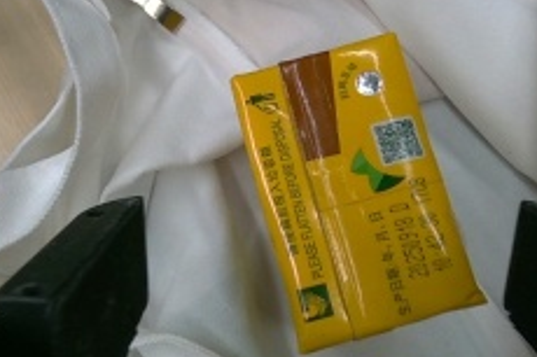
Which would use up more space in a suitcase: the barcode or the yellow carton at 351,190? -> The yellow carton
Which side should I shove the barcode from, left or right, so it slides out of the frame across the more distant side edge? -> Right
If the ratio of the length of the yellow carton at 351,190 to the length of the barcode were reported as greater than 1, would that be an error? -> No
